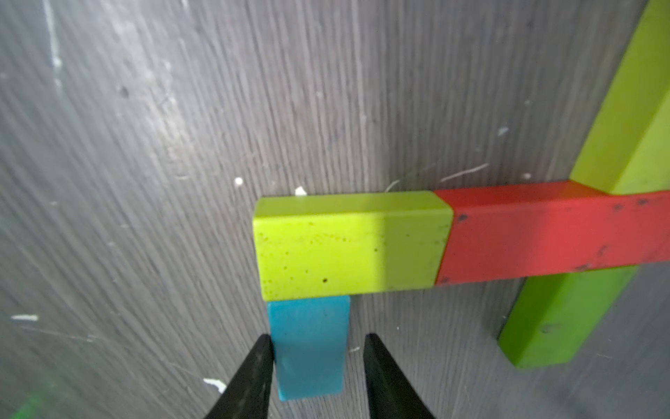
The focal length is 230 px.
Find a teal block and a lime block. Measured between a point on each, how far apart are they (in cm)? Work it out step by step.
Teal block: at (308, 348), depth ~ 8.8 cm
Lime block: at (348, 243), depth ~ 6.9 cm
Difference across the image ~ 4.1 cm
Depth difference = 8.8 - 6.9 = 1.9 cm
Straight-line distance = sqrt(difference across the image**2 + depth difference**2) = sqrt(4.1**2 + 1.9**2) = 4.5 cm
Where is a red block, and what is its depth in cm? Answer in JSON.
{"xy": [543, 232], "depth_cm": 7.6}
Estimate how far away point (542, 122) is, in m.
0.075
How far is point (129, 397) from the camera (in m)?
0.115
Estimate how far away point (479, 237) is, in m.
0.074
